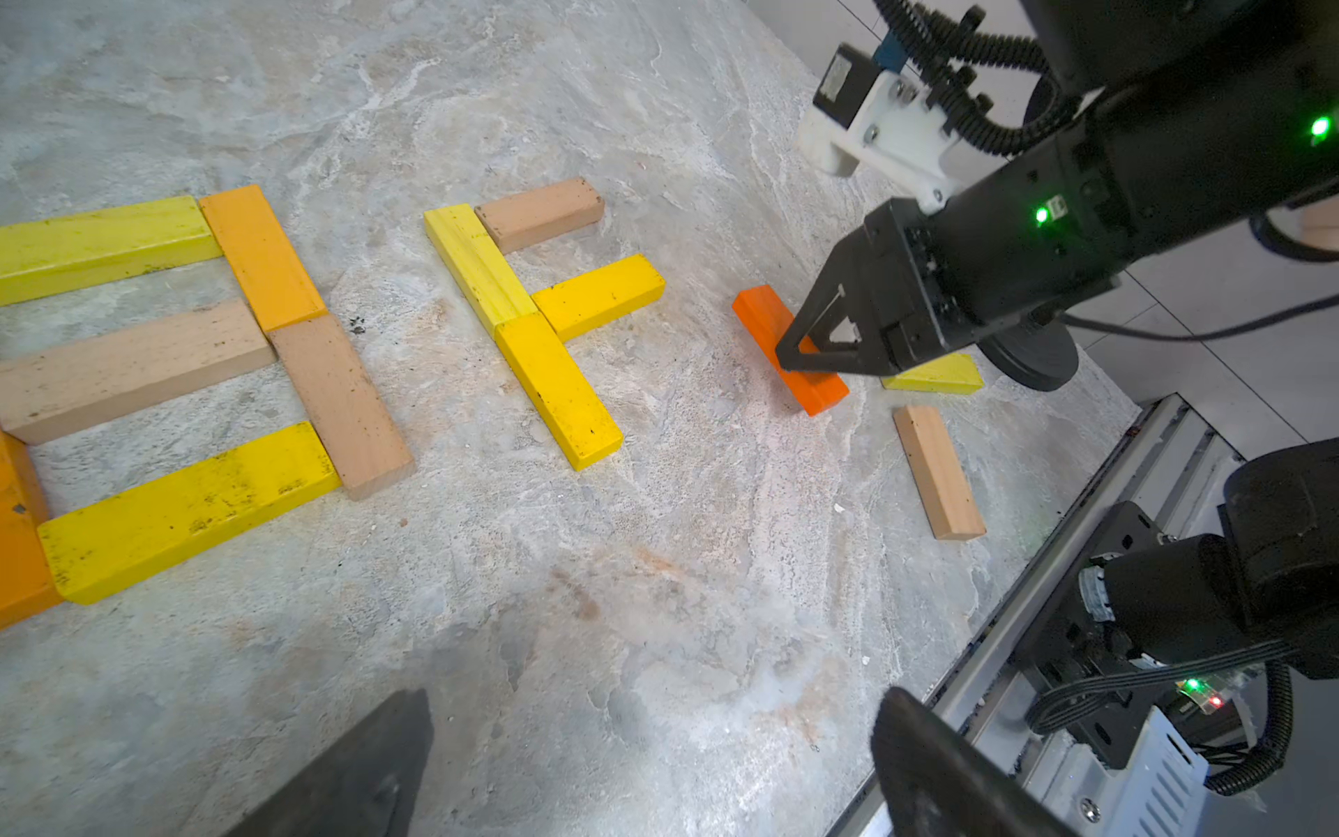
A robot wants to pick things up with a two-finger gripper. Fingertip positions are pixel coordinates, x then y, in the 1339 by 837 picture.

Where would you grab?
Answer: [[895, 495], [976, 483]]

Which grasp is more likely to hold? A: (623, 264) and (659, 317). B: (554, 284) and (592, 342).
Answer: B

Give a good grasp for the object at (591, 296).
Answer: [[540, 274], [610, 350]]

